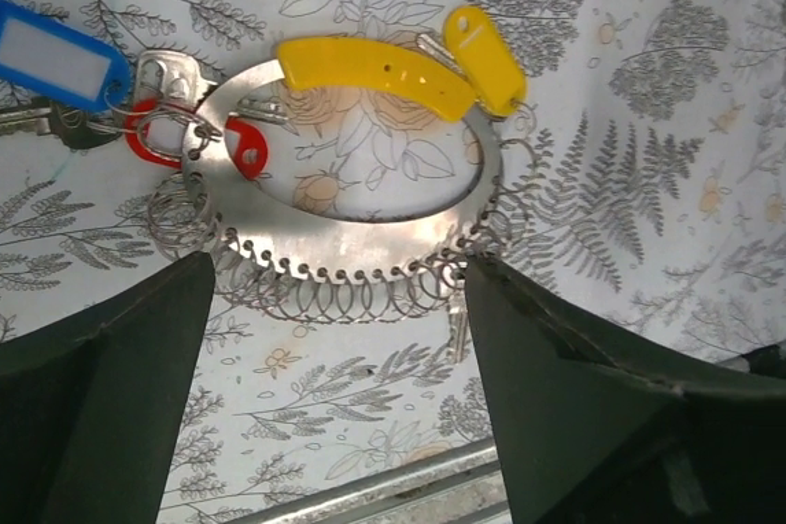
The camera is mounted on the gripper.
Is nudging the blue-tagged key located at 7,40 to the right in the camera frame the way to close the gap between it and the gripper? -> yes
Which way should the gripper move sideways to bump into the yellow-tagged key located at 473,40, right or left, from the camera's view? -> right
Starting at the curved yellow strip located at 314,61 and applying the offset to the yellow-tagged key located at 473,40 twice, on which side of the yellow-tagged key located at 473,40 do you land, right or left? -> right
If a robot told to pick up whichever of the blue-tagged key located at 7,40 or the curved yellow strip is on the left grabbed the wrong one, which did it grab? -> the curved yellow strip
